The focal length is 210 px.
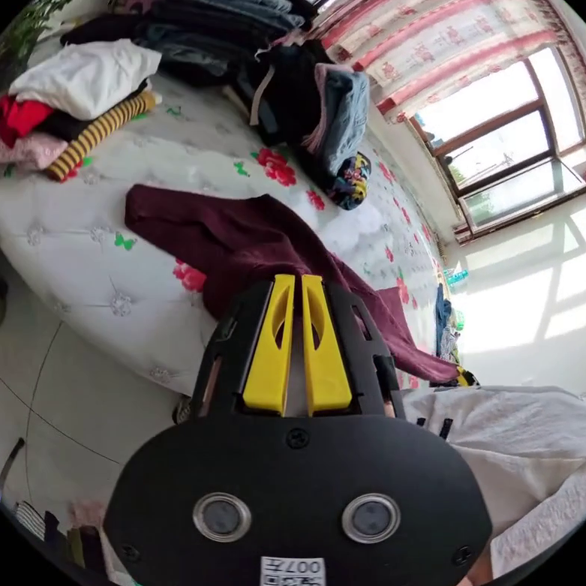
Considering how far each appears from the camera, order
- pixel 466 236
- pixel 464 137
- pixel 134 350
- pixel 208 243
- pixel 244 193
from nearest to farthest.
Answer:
pixel 134 350 < pixel 208 243 < pixel 244 193 < pixel 464 137 < pixel 466 236

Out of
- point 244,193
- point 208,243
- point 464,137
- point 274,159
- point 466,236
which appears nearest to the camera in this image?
point 208,243

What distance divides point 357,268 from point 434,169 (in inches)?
73.94

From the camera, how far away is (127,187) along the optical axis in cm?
30.0

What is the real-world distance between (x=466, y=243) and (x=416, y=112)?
163.7cm

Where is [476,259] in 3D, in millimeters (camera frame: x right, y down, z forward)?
(2135, -338, 1867)

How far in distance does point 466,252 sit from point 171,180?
289.1cm

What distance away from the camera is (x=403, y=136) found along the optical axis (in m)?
1.471

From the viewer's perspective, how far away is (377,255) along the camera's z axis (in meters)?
0.882

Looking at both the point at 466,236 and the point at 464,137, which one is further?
the point at 466,236

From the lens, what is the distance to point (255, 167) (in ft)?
1.753

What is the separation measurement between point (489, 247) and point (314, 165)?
246.6 cm

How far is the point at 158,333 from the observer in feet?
0.982

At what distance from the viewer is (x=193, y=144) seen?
413 mm

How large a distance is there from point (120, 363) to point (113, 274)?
13.9cm

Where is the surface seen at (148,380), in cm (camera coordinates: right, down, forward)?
(-23.4, 14.4, 28.2)

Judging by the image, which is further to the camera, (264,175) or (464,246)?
(464,246)

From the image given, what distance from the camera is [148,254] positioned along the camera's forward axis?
1.034ft

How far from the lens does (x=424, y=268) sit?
1.410m

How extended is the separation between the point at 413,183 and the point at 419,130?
1.924ft

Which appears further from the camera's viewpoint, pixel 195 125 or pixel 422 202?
pixel 422 202

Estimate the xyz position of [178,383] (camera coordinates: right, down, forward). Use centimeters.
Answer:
(-19.1, 15.4, 31.0)

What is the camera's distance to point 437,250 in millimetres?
2091
